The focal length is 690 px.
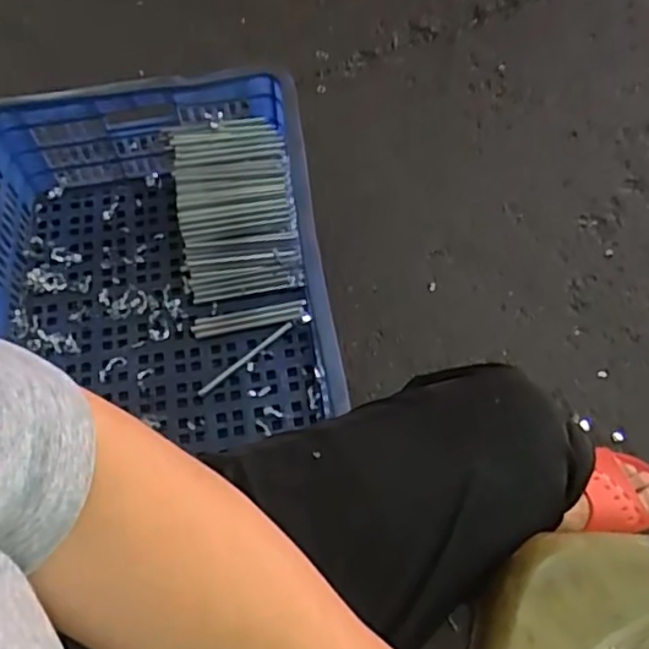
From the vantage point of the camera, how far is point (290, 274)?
921mm

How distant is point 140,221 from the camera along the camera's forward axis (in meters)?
0.996

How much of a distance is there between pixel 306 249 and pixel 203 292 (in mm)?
215

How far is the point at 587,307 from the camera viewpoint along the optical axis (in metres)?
0.941

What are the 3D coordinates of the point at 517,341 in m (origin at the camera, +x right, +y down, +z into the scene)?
(0.256, 0.022, 0.917)

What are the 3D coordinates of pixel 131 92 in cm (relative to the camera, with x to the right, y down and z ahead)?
(-24.9, -29.9, 87.7)

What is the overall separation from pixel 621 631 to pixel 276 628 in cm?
18.8

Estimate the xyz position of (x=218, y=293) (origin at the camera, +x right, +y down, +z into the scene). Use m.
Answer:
(-0.144, -0.042, 0.929)

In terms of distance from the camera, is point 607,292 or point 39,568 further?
point 607,292

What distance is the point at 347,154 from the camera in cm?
106.9

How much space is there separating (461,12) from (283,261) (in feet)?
2.109

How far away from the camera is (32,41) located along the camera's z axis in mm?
1394

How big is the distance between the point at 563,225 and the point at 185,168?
551 millimetres

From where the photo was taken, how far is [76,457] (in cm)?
24.2

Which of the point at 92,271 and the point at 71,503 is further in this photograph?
the point at 92,271

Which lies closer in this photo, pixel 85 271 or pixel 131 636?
pixel 131 636

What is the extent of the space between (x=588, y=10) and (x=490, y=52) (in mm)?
216

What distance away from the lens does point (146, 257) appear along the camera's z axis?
0.975 meters

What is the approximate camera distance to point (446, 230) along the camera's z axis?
3.294 ft

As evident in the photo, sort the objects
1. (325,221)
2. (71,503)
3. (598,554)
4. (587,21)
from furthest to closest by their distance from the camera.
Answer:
(587,21)
(325,221)
(598,554)
(71,503)

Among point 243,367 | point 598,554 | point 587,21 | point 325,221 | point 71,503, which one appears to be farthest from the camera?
point 587,21

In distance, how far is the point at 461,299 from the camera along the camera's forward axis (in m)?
0.949

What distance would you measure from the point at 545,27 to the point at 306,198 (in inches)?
27.80
